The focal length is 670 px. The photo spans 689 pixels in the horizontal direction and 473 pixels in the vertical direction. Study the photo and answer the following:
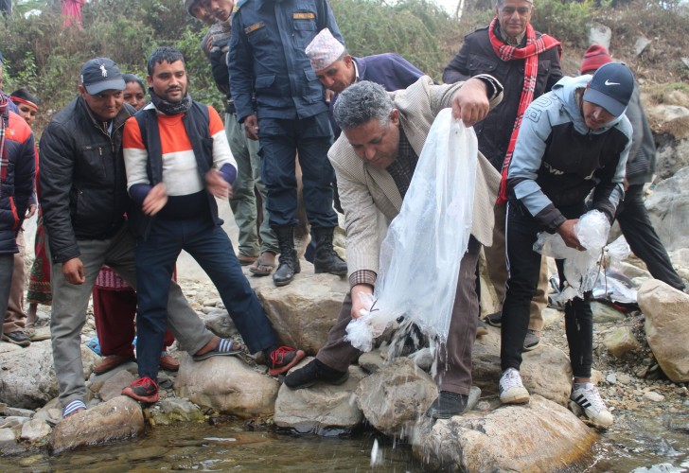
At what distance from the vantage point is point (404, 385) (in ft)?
12.5

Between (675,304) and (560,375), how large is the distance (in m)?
0.98

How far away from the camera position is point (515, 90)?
14.1ft

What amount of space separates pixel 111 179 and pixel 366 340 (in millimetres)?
1910

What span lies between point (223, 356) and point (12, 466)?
1.42m

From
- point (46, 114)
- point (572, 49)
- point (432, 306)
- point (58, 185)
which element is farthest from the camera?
point (572, 49)

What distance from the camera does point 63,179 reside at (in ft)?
12.7

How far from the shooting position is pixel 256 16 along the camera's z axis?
458cm

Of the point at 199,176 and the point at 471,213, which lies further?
the point at 199,176

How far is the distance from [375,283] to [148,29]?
1006cm

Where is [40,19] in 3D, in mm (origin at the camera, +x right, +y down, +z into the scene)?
(-5474, -3908, 12055)

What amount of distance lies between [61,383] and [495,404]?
8.47 feet

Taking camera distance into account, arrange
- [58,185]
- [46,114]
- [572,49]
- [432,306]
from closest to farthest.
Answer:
[432,306]
[58,185]
[46,114]
[572,49]

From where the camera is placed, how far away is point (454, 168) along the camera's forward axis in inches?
130

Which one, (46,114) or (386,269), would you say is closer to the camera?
(386,269)

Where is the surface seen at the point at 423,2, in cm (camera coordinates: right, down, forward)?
(159, -471, 1346)

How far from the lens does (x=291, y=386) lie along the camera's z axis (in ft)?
13.5

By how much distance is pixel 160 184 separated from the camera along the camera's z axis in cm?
393

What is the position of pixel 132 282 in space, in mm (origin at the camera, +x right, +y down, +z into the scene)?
(-1402, 303, 4422)

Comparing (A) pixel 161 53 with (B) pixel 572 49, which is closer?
(A) pixel 161 53

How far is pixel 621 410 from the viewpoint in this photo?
4074 mm

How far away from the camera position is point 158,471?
3510mm

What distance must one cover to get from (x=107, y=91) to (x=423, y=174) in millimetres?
1933
